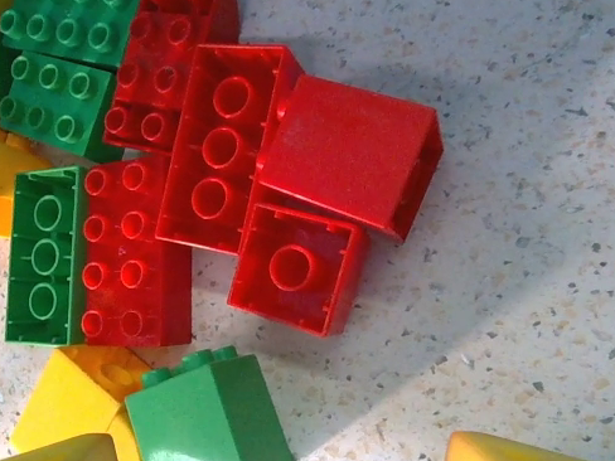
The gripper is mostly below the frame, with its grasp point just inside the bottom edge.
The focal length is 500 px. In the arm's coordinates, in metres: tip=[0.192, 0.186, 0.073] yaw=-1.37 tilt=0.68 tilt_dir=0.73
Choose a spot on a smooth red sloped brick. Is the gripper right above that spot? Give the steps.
Smooth red sloped brick: pixel (356, 151)
Where the gripper would land: (358, 409)
Error right in the picture ~ 0.009 m
Error up in the picture ~ 0.069 m
Picture right, in the arm's axes = (cos(yaw), sin(yaw)) = (cos(-1.37), sin(-1.37)) = (0.199, -0.980)
Picture up, in the arm's axes = (-sin(yaw), cos(yaw)) = (0.980, 0.199)
Move = error right * picture right + error up * picture up = 0.009 * (0.199, -0.980) + 0.069 * (0.980, 0.199) = (0.069, 0.005) m
New position = tip + move = (0.192, 0.186) + (0.069, 0.005) = (0.261, 0.191) m
Distance to move = sqrt(0.069**2 + 0.005**2) = 0.069 m
Lined up (within 0.02 m)? 0.069 >= 0.02, so no
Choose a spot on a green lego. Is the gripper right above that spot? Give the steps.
Green lego: pixel (213, 447)
Where the gripper would land: (358, 409)
Error right in the picture ~ -0.033 m
Error up in the picture ~ -0.008 m
Picture right, in the arm's axes = (cos(yaw), sin(yaw)) = (cos(-1.37), sin(-1.37)) = (0.199, -0.980)
Picture up, in the arm's axes = (-sin(yaw), cos(yaw)) = (0.980, 0.199)
Move = error right * picture right + error up * picture up = -0.033 * (0.199, -0.980) + (-0.008) * (0.980, 0.199) = (-0.014, 0.031) m
New position = tip + move = (0.192, 0.186) + (-0.014, 0.031) = (0.178, 0.217) m
Distance to move = sqrt((-0.014)**2 + 0.031**2) = 0.034 m
Lined up (within 0.02 m)? 0.034 >= 0.02, so no
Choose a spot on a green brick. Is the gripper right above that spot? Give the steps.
Green brick: pixel (48, 244)
Where the gripper would land: (358, 409)
Error right in the picture ~ -0.107 m
Error up in the picture ~ 0.055 m
Picture right, in the arm's axes = (cos(yaw), sin(yaw)) = (cos(-1.37), sin(-1.37)) = (0.199, -0.980)
Picture up, in the arm's axes = (-sin(yaw), cos(yaw)) = (0.980, 0.199)
Move = error right * picture right + error up * picture up = -0.107 * (0.199, -0.980) + 0.055 * (0.980, 0.199) = (0.033, 0.116) m
New position = tip + move = (0.192, 0.186) + (0.033, 0.116) = (0.225, 0.302) m
Distance to move = sqrt(0.033**2 + 0.116**2) = 0.121 m
Lined up (within 0.02 m)? 0.121 >= 0.02, so no
